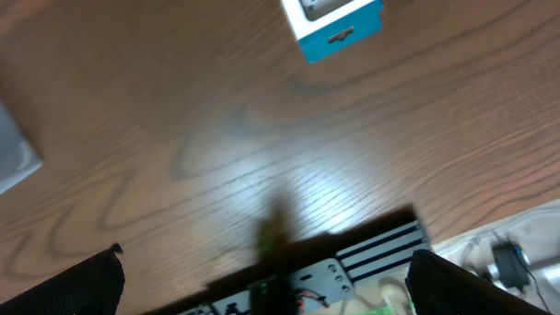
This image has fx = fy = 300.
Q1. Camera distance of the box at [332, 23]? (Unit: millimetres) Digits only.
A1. 258

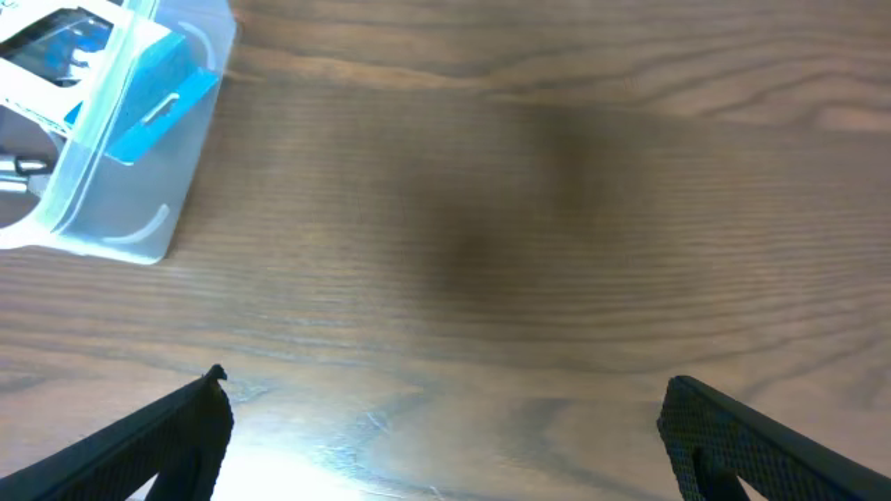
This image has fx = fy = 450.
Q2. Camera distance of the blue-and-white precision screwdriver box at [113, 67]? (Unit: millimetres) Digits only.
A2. 174

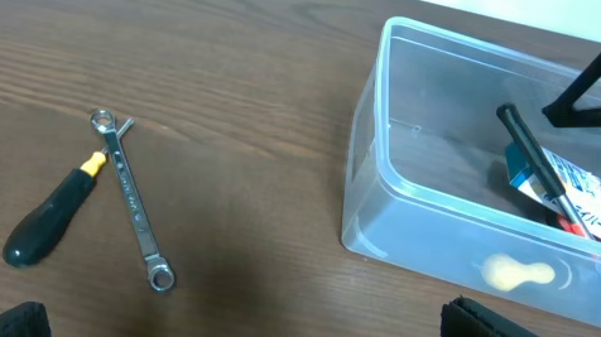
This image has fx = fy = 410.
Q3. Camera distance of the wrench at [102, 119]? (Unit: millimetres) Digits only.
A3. 346

